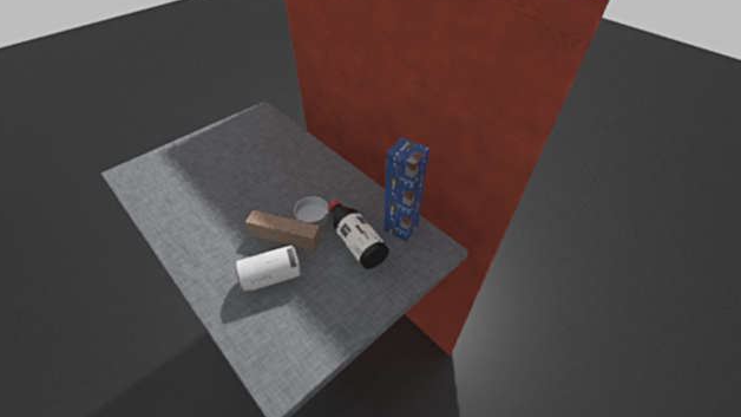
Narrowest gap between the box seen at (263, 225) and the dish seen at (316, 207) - 1.9 cm
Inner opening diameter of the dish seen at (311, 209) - 7.9 cm
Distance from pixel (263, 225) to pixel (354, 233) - 20.8 cm
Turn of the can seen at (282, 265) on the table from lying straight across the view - 20 deg
